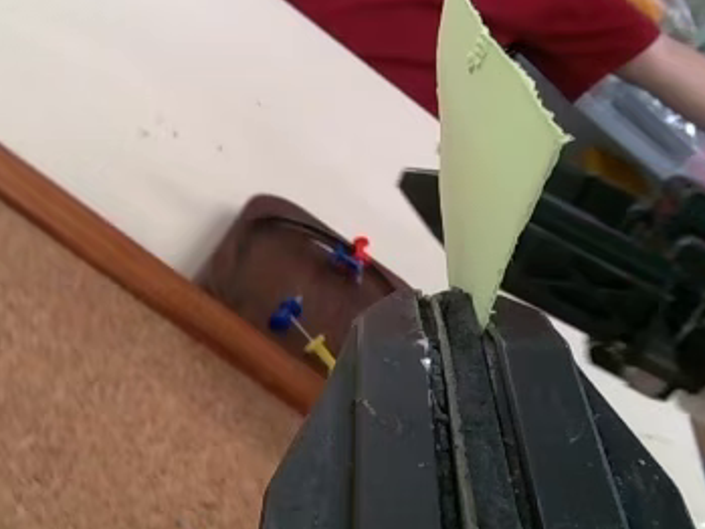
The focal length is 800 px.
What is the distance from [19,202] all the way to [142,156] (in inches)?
3.91

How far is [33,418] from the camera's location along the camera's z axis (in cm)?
18.5

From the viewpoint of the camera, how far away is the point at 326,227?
34.5 centimetres

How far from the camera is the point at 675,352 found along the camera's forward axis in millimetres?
219

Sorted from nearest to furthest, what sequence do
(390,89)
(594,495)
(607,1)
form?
(594,495) < (390,89) < (607,1)

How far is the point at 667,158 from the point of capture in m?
1.252

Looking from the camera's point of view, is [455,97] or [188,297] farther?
[188,297]

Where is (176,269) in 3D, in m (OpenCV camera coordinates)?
(-0.059, 0.002, 0.272)

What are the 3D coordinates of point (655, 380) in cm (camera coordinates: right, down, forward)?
(8.8, 3.4, 23.0)

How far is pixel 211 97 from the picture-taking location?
0.404 meters

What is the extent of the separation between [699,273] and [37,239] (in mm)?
186

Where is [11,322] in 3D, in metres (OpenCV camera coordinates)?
(-0.086, 0.015, 0.202)

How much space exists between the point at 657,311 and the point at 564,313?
2.4 centimetres

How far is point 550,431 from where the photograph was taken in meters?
0.066

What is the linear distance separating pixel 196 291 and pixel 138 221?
5.4cm

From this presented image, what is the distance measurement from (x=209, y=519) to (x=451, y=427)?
0.142 metres

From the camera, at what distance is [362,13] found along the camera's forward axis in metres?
0.826

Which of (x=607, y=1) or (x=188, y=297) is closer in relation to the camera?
(x=188, y=297)

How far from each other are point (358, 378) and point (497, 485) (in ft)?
0.052

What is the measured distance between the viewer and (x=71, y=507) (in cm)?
17.5

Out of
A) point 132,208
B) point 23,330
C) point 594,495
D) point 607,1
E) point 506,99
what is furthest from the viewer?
point 607,1

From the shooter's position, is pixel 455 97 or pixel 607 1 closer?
pixel 455 97

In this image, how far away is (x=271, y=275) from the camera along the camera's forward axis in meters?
0.290
